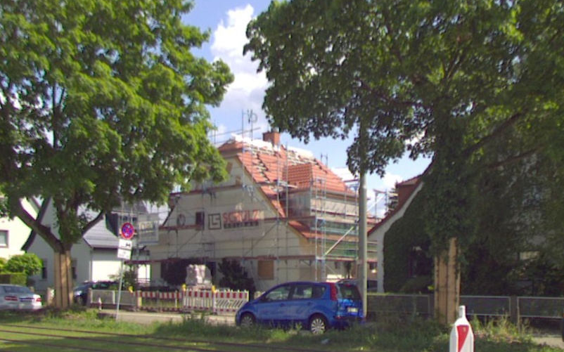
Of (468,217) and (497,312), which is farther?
(497,312)

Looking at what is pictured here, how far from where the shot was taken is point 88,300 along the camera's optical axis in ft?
129

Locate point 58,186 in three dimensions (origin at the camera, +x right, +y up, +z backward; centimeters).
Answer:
(-775, -37, -2446)

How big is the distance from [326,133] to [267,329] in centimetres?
546

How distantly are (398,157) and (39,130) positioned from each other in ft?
61.1

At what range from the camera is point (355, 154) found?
1926 cm

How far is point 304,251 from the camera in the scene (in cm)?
3736

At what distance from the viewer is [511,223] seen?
78.2 ft

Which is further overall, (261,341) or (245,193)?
(245,193)

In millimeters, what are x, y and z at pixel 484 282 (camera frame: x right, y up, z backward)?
(7218, -3708, -24802)

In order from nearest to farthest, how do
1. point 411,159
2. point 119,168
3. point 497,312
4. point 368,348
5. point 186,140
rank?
point 368,348, point 411,159, point 497,312, point 186,140, point 119,168

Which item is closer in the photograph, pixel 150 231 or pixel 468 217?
pixel 468 217

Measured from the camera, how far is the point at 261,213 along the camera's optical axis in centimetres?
3777

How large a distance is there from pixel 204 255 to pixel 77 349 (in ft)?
87.0

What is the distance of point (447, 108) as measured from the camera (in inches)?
639

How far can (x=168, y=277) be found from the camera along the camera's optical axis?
3983cm

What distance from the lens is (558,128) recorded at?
1633cm

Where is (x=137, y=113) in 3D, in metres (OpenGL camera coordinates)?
(-4.84, 2.02, -23.93)

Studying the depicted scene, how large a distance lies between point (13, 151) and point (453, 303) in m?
17.8

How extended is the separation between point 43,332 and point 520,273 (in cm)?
1573

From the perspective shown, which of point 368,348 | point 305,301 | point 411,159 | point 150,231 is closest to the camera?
point 368,348

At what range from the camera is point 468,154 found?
16938mm

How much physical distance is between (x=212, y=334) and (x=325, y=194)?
18.1 meters
